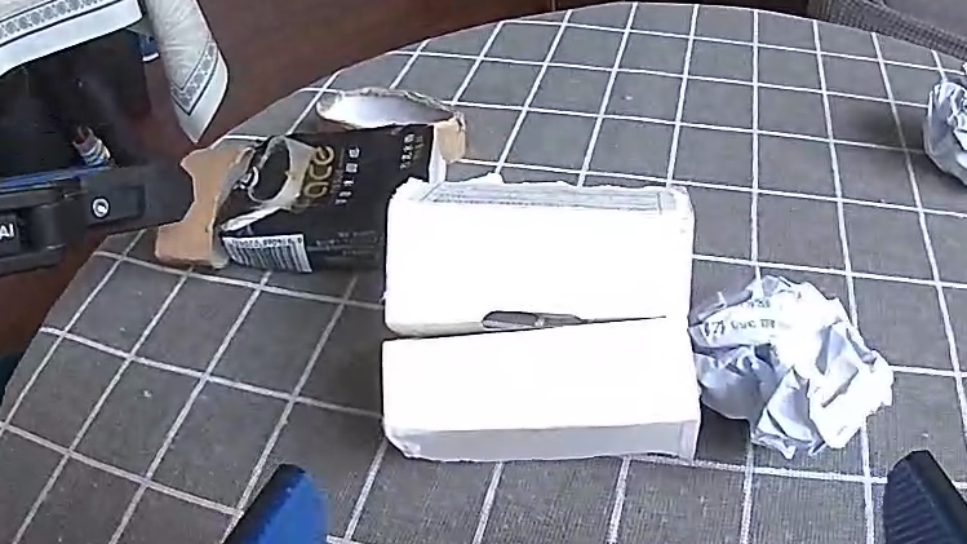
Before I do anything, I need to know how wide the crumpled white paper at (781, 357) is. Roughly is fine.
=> 5 centimetres
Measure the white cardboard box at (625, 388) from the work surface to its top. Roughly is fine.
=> 4 centimetres
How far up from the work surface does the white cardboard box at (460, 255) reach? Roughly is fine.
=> 6 centimetres
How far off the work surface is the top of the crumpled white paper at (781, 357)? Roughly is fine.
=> 4 centimetres
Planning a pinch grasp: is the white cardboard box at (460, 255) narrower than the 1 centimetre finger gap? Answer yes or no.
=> no
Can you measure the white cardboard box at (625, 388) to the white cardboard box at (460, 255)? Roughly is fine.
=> 5 centimetres
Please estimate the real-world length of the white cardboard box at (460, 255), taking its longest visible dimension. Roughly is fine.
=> 7 centimetres
